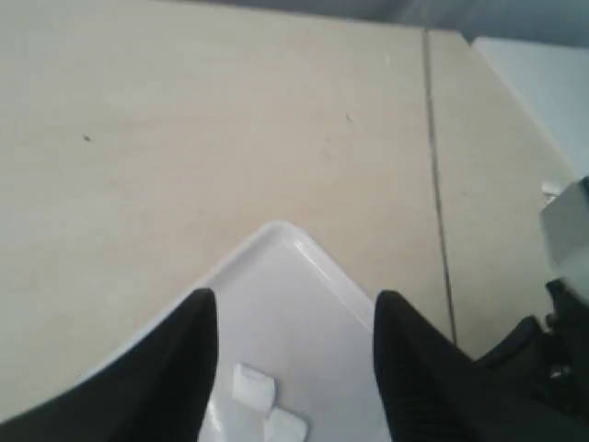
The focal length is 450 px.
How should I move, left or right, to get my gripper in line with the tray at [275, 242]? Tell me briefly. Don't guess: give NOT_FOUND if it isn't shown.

It's left for the tray at [275, 242].

